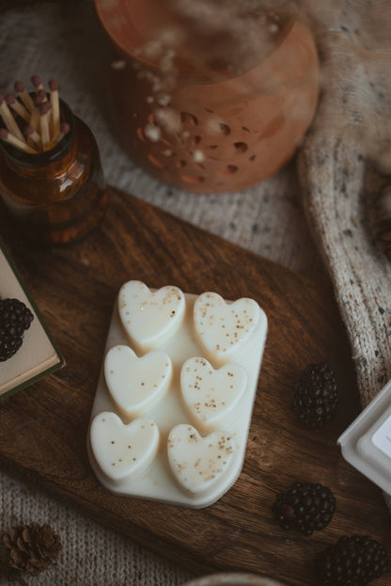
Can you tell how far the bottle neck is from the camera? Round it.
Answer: 42 centimetres
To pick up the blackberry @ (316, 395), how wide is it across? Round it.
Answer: 2 centimetres
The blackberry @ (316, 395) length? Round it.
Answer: 3 centimetres
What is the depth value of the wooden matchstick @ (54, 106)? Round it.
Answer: 41 centimetres
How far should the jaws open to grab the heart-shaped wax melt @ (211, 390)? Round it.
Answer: 3 centimetres
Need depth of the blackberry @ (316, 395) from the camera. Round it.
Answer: 42 centimetres
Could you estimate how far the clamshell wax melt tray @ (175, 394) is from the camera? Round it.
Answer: 44 centimetres
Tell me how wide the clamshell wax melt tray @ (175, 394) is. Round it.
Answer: 7 centimetres
